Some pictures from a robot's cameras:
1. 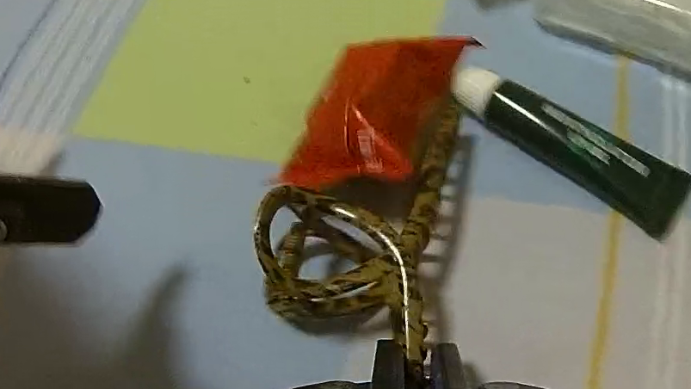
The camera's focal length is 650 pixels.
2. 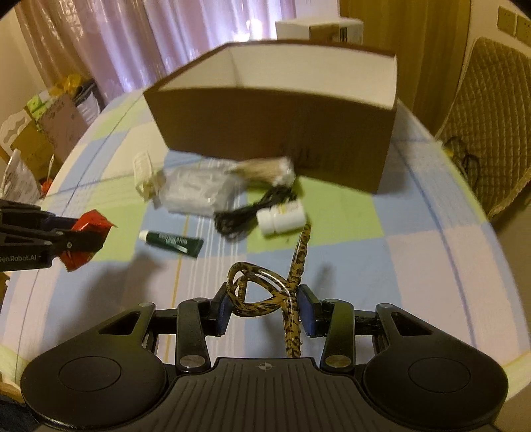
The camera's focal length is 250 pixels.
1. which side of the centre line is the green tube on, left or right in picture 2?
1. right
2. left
2
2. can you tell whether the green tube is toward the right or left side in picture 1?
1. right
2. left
1
